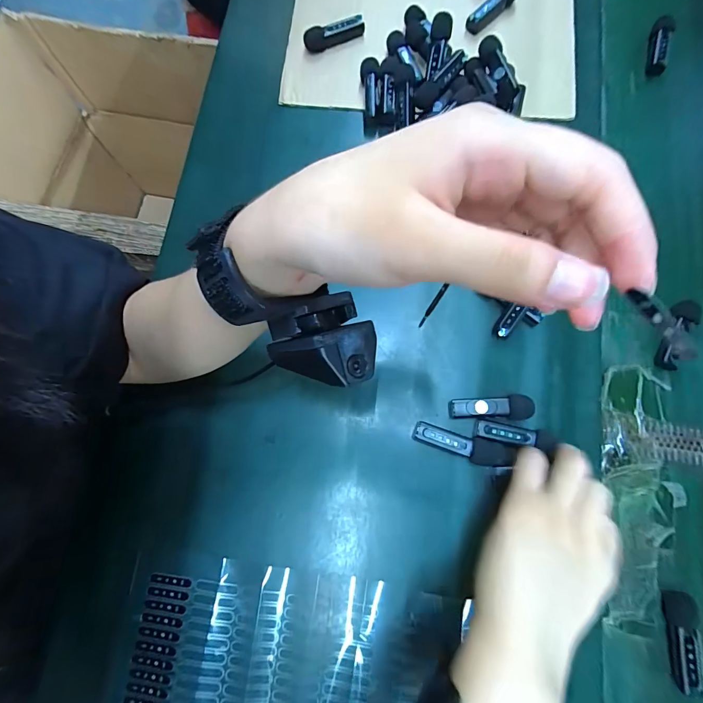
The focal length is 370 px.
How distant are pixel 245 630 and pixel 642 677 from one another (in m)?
0.297

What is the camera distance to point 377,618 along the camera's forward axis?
0.898 ft

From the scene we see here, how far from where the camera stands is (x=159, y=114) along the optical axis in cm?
66.3

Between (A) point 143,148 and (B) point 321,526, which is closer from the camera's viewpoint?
(B) point 321,526

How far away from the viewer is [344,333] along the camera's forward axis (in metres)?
0.168

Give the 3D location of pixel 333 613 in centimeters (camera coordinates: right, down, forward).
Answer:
(-1.3, 19.8, 27.9)

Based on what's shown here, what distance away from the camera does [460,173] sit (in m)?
0.107

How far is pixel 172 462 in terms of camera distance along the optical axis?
1.033 feet

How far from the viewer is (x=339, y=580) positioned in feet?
0.932

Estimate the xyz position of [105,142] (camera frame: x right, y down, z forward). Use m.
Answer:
(-0.495, -0.422, 0.756)

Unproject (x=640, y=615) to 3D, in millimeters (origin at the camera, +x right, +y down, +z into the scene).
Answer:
(221, 202, 280)

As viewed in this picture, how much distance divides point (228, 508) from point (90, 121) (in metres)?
0.790

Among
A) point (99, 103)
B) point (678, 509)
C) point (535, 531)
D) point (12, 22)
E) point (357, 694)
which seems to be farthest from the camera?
point (99, 103)

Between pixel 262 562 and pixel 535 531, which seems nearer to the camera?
pixel 535 531

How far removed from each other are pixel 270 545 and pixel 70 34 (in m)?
0.744

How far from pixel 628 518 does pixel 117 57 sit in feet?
2.823

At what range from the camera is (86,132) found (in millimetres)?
723

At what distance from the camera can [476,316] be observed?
31.4 cm

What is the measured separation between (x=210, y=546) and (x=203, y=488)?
4.5 cm

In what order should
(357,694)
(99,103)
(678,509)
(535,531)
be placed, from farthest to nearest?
1. (99,103)
2. (678,509)
3. (357,694)
4. (535,531)

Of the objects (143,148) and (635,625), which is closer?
(635,625)

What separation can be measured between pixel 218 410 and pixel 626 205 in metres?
0.305

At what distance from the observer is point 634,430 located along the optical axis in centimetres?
30.9
